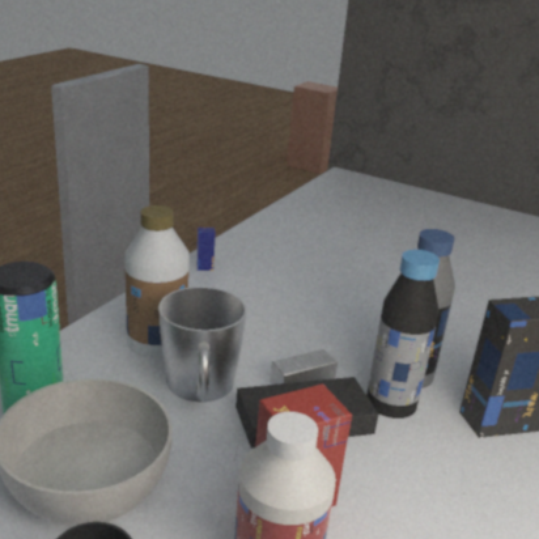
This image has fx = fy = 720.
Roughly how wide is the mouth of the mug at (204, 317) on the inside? About 2.9 in
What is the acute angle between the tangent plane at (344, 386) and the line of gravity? About 90 degrees
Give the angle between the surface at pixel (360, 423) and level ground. About 88 degrees
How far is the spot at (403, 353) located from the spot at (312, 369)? About 3.6 in
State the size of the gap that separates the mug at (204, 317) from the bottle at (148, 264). About 0.4 in
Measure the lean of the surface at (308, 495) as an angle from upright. About 35 degrees
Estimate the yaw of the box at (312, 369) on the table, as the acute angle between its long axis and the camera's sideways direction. About 29 degrees
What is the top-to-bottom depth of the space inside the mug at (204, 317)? About 3.0 in
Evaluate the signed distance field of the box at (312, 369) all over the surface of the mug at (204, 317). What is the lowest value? About 1.2 in
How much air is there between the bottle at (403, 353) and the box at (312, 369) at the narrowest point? About 1.3 in
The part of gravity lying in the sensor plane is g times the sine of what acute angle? About 63 degrees
